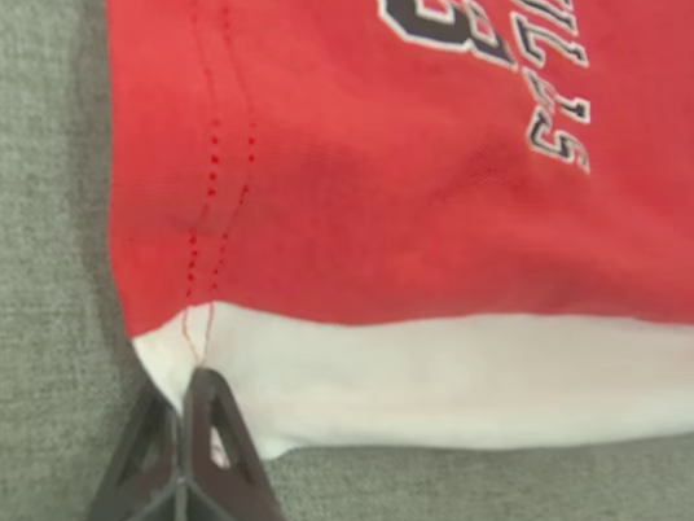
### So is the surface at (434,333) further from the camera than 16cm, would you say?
No

